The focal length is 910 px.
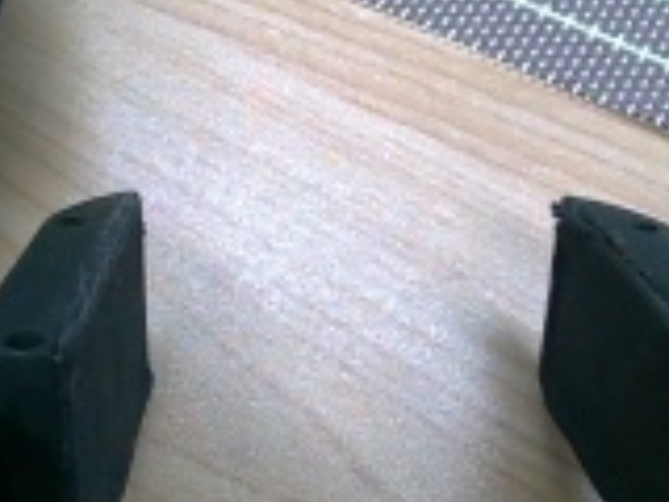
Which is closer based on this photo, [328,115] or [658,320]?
[658,320]

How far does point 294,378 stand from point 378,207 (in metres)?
0.027

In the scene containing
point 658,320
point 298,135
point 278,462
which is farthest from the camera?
point 298,135

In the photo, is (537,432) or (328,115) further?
(328,115)

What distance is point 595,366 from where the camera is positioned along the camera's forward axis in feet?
0.294

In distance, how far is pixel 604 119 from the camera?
0.131 meters

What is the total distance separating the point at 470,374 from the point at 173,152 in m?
0.049

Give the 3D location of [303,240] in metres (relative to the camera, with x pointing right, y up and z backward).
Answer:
(-0.004, 0.001, -0.118)

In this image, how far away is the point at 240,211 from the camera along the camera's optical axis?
0.119 metres

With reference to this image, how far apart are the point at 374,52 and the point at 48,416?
0.273 ft

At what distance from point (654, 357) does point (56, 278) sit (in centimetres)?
5.2

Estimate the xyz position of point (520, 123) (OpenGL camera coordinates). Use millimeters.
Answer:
(26, 18, -130)

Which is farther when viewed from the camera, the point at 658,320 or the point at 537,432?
the point at 537,432

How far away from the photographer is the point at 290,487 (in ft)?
0.335

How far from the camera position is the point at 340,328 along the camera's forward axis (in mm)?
112

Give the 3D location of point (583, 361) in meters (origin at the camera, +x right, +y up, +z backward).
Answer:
(0.024, -0.011, -0.092)

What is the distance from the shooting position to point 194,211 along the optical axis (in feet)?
0.390

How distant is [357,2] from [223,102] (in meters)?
0.028

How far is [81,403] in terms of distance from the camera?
0.071m

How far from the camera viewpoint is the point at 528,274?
0.387ft

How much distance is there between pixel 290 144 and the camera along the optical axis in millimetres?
125

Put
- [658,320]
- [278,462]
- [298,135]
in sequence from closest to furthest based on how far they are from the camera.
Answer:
[658,320] → [278,462] → [298,135]
